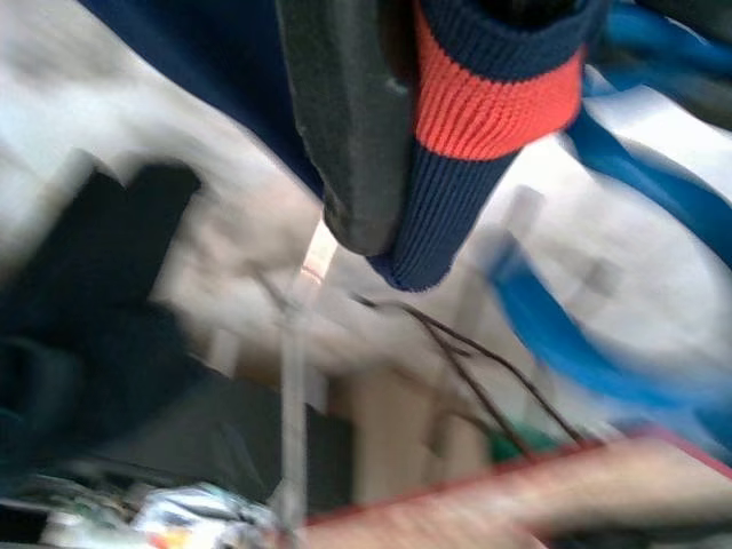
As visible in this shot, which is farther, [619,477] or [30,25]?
[30,25]

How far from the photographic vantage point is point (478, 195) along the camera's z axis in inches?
2.68

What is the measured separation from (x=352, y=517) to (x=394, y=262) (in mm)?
861

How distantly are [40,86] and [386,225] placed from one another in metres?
1.138

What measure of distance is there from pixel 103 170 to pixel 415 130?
92.9cm

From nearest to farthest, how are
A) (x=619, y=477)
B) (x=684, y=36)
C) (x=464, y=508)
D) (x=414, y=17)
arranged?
(x=414, y=17) → (x=684, y=36) → (x=619, y=477) → (x=464, y=508)

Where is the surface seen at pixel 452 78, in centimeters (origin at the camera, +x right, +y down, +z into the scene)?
(1.2, -2.8, 6.2)

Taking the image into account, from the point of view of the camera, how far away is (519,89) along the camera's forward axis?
61 mm

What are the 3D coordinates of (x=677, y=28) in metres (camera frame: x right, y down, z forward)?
(0.106, -0.087, 0.155)

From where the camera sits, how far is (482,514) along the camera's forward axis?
775 mm

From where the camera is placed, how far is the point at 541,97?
0.063 meters

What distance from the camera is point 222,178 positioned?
42.35 inches

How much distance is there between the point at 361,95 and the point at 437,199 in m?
0.019

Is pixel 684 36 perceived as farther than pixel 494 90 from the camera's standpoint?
Yes

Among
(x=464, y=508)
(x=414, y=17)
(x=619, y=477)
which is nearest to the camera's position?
(x=414, y=17)

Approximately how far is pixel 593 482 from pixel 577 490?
0.040 m

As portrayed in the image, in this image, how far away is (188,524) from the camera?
1282mm

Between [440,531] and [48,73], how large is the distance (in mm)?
1176

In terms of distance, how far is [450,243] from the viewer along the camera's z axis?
78 millimetres

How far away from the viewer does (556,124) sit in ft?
0.224

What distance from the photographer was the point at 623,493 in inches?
26.84

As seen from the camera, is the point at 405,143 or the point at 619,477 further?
the point at 619,477

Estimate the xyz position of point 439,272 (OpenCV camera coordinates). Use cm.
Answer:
(1.5, -0.2, 9.2)
